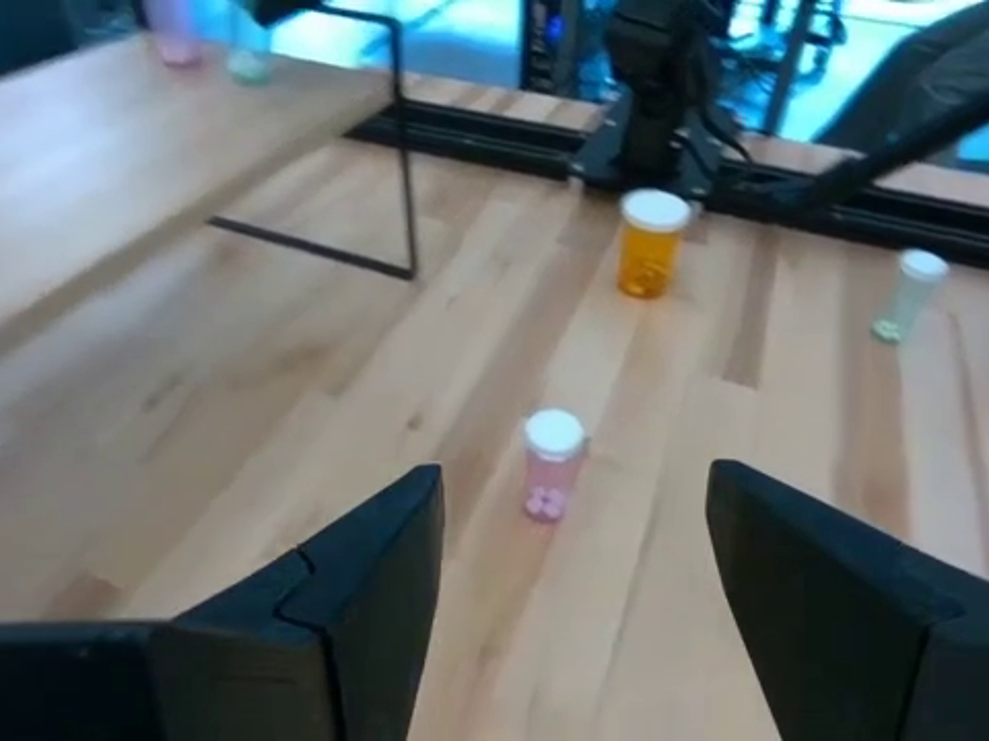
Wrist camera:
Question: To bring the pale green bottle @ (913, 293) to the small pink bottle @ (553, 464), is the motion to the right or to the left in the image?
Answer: Left.

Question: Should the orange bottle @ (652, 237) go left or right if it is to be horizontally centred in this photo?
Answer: Left.

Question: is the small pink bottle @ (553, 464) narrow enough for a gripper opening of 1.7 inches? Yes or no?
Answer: Yes.

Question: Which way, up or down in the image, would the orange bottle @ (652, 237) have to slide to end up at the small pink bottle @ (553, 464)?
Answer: Down.

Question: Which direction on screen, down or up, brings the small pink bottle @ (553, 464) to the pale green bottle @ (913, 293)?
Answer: Up.

